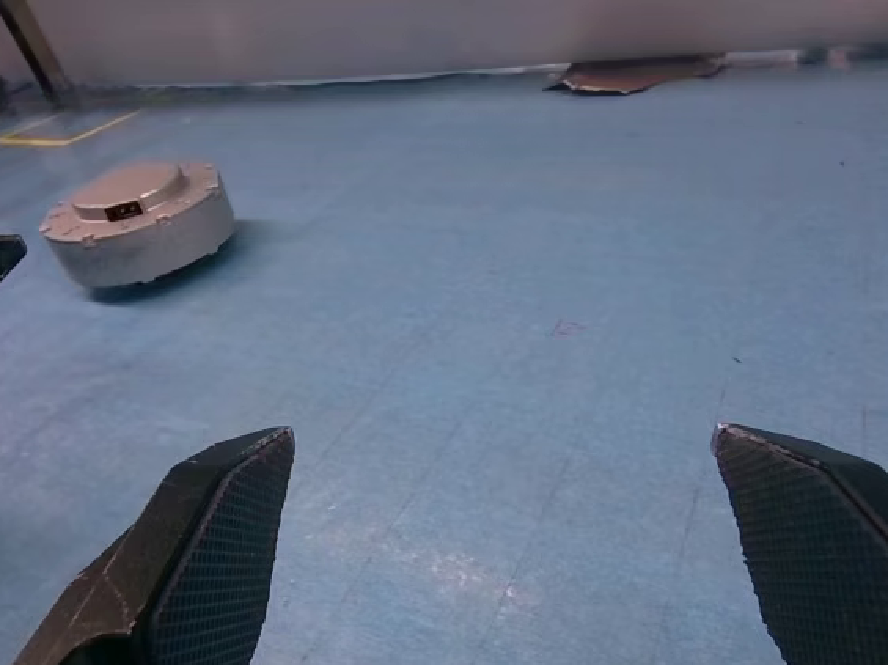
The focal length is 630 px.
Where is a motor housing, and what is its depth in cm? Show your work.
Position in the image: (145, 242)
Opposite edges: (57, 257), (223, 186)
Apparent size = √((223 - 57)² + (257 - 186)²) = 181 px
Actual size ≈ 9.7 cm
Distance from the camera = focal length × actual size / apparent size = 630 × 9.7 / 181 = 33.8 cm
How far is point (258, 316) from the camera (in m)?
0.319
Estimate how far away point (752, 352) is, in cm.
23.0
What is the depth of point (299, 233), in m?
0.388
